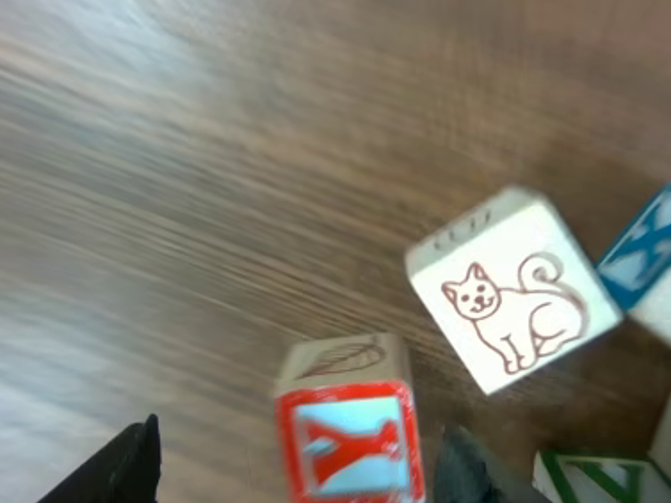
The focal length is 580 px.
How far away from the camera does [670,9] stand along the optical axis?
13.1 cm

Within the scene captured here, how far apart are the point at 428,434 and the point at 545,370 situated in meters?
0.035

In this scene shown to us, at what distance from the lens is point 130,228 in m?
0.151

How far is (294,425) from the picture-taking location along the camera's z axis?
0.405 feet

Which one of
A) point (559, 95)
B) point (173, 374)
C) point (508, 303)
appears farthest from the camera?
point (173, 374)

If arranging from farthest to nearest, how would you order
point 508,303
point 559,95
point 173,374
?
point 173,374 > point 559,95 > point 508,303

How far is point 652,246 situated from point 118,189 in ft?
0.416

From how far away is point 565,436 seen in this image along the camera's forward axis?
0.502 ft

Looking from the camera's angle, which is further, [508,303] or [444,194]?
[444,194]

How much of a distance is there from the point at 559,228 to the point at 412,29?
5.9 cm

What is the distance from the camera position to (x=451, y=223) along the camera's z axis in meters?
0.144

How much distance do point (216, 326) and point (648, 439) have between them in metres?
0.115

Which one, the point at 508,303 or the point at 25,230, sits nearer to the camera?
the point at 508,303

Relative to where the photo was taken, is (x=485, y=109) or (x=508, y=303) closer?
(x=508, y=303)

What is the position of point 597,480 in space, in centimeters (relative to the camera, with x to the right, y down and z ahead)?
(6.1, 5.4, 14.0)

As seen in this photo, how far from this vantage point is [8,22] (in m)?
0.143

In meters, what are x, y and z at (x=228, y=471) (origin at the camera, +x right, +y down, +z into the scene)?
(-0.031, 0.063, 0.163)

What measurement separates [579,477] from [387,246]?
0.071 m

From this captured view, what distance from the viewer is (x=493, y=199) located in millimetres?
137

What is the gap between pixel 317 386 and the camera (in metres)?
0.124

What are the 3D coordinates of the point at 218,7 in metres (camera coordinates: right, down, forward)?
(-0.029, -0.060, 0.138)

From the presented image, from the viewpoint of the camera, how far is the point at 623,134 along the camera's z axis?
137mm

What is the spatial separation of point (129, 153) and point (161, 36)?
0.031 meters
